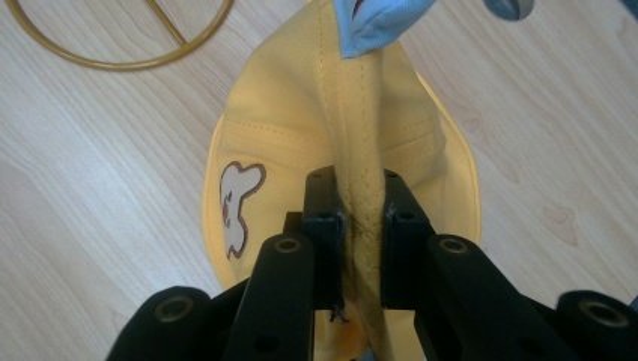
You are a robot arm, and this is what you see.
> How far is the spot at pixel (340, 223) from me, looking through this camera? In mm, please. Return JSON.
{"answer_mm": 81}
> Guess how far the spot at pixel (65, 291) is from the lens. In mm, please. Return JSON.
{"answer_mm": 207}
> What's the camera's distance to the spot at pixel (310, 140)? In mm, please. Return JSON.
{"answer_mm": 122}
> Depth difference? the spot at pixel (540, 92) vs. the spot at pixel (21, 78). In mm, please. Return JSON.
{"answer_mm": 50}
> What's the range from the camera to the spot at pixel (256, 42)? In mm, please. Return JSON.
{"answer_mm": 245}
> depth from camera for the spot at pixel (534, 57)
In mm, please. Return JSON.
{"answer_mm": 274}
